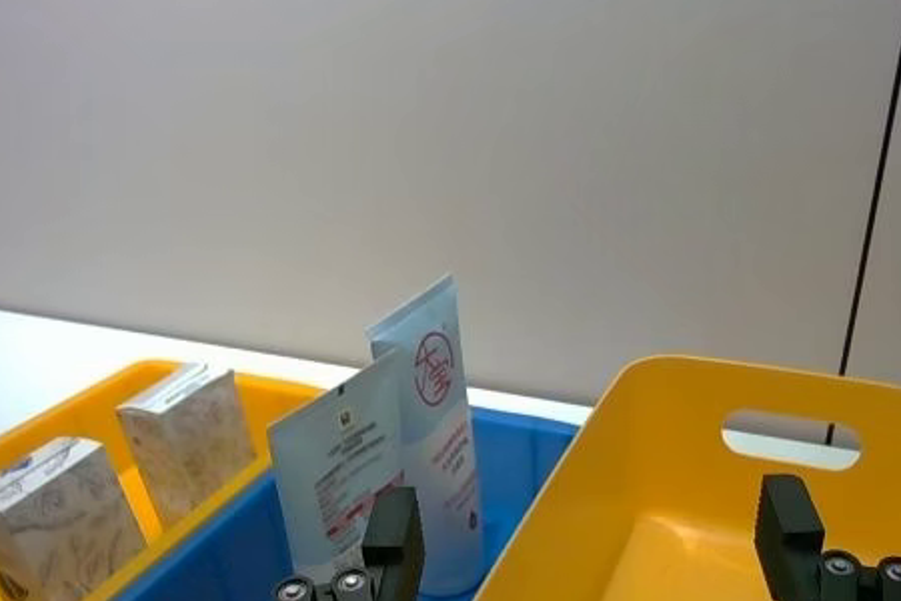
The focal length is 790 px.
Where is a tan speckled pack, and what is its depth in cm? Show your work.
Position in the image: (185, 443)
Edges: (136, 464), (246, 416)
Apparent size = sqrt((246 - 136)^2 + (464 - 416)^2) = 120 px
Physical size: about 6.7 cm
Depth = focal length * physical size / apparent size = 790 * 6.7 / 120 = 44.1 cm
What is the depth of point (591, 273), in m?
0.605
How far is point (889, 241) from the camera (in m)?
0.527
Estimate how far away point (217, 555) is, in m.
0.403
